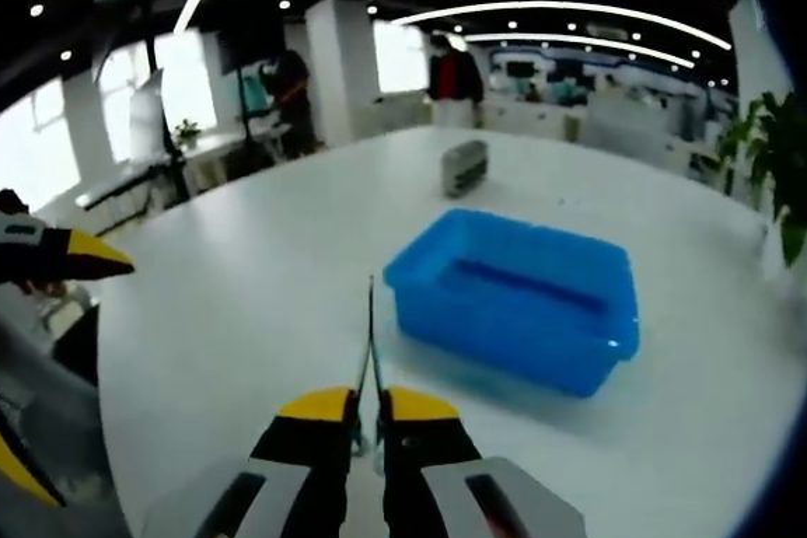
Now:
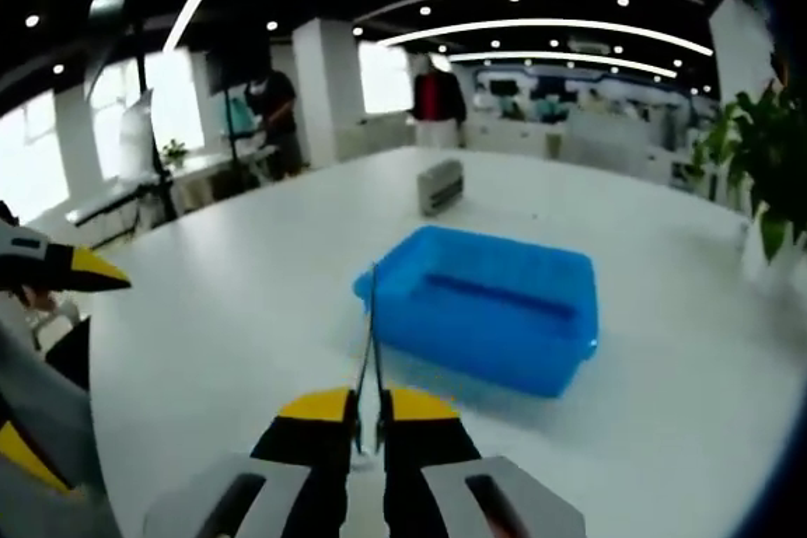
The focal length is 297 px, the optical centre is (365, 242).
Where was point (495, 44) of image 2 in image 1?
[512, 25]
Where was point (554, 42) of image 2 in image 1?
[571, 26]
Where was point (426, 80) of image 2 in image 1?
[442, 60]
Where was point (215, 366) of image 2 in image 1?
[228, 358]
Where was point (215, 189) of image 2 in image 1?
[228, 169]
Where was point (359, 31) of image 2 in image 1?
[374, 10]
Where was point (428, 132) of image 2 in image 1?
[444, 112]
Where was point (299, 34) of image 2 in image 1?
[312, 13]
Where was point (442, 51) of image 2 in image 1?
[457, 31]
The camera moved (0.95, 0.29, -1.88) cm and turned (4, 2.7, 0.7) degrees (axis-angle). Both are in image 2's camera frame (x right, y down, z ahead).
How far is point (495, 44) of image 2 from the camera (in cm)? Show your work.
Match in image 1: (512, 25)
Lens distortion: too large to triangulate
Estimated depth ≈ 430.8 cm
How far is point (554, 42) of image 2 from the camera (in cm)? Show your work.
Match in image 1: (571, 26)
Lens distortion: too large to triangulate
Estimated depth ≈ 359.6 cm
